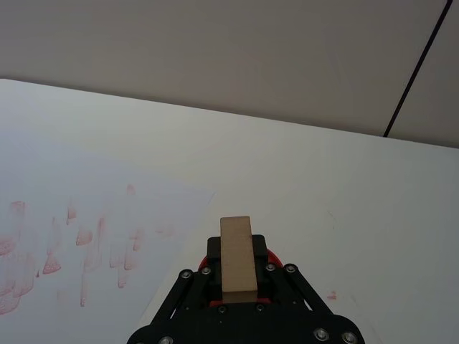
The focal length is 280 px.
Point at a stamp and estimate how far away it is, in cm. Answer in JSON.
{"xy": [237, 256], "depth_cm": 15.1}
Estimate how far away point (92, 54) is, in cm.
37.7
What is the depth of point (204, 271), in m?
0.146
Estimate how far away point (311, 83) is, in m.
0.326
